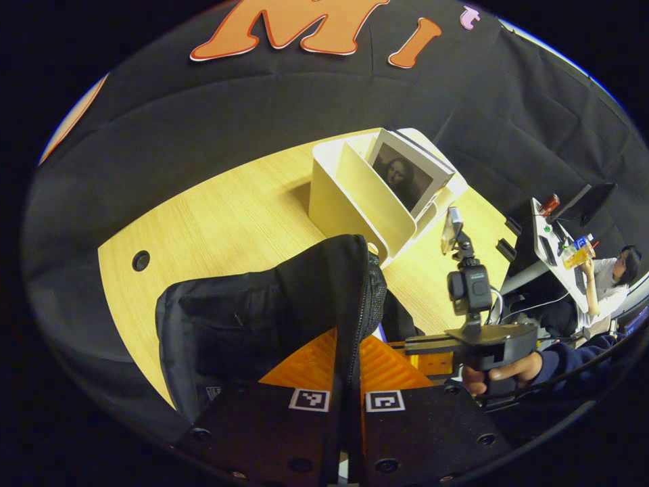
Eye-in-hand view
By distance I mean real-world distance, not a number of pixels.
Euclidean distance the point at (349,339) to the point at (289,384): 1.9 inches
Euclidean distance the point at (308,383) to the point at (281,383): 0.5 inches
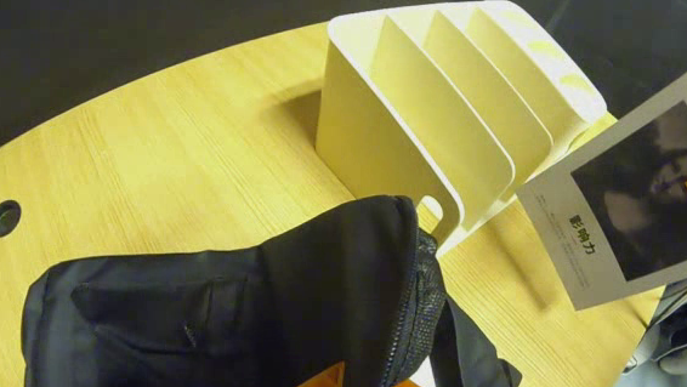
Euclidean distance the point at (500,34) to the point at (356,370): 19.7 inches
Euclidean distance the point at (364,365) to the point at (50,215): 17.6 inches
